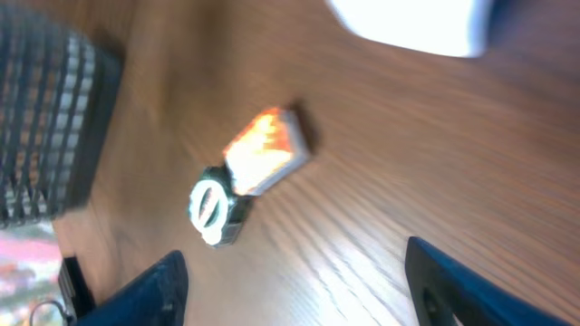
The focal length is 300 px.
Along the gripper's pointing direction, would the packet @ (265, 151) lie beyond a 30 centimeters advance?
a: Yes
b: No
b
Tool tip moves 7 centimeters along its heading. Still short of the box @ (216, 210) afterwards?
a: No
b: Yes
b
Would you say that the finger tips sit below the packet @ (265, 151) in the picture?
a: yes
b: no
a
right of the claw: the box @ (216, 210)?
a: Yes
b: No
b
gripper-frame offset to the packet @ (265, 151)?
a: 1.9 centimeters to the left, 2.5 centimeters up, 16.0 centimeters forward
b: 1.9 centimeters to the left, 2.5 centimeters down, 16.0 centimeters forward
b
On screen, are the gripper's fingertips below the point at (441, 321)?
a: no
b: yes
a
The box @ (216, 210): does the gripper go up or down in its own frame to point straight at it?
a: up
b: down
b
